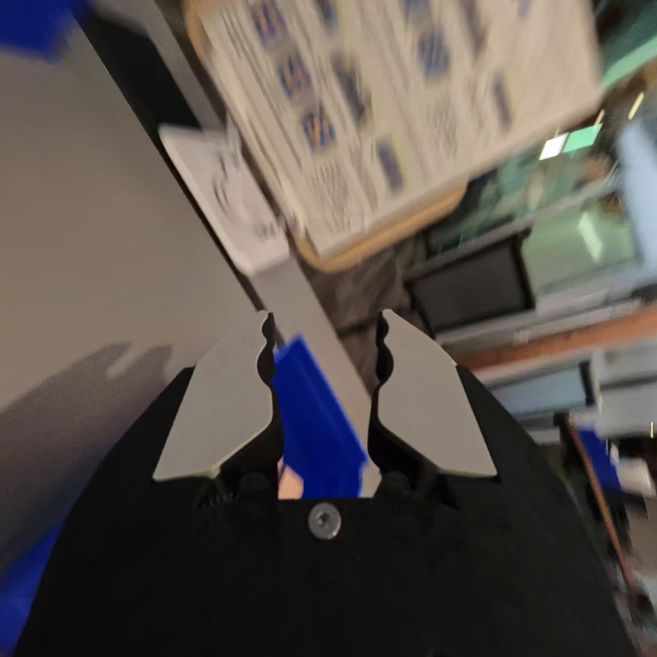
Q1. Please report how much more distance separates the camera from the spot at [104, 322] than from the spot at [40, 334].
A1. 40 mm

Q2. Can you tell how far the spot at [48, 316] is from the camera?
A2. 242 mm

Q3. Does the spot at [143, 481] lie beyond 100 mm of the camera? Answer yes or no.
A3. no

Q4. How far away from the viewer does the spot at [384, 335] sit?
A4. 110 mm

